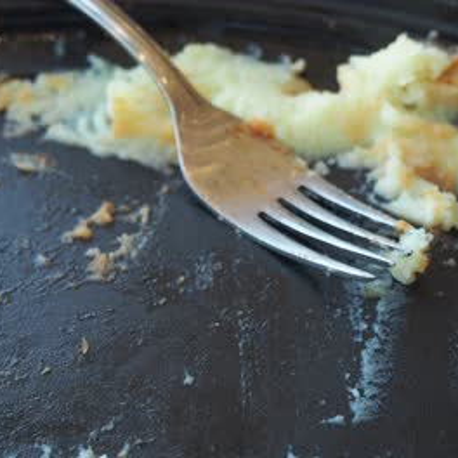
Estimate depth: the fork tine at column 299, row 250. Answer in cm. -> The depth is 30.9 cm.
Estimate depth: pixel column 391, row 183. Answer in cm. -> The depth is 32.4 cm.
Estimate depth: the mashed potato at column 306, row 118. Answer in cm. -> The depth is 33.6 cm.
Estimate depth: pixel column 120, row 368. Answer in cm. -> The depth is 29.1 cm.
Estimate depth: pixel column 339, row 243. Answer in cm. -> The depth is 30.8 cm.
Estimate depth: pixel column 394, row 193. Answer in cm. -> The depth is 32.3 cm.
